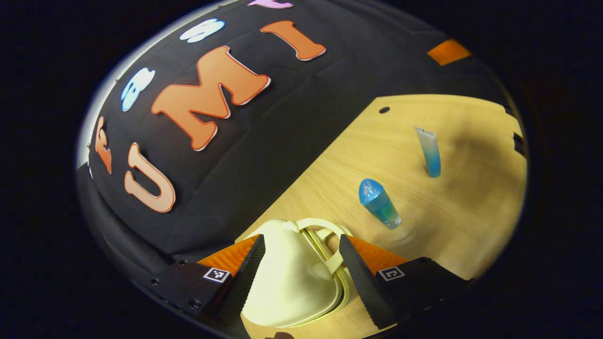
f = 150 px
[request] whats closer to the camera the point at x=208, y=249 or the point at x=399, y=270
[reply] the point at x=399, y=270
[request] Estimate how far from the lens the point at x=259, y=239 is.
[reply] roughly 12.7cm
[request] What's the camera depth reading for the point at x=229, y=215?
[reply] roughly 61.3cm
[request] More than 90cm between the camera and the point at x=240, y=186? Yes or no?
[reply] no
[request] the depth at the point at x=251, y=133?
[reply] roughly 49.4cm
[request] Could you tell me how far apart the point at x=259, y=239 and the point at x=251, y=133 really are?
[reply] roughly 45.3cm
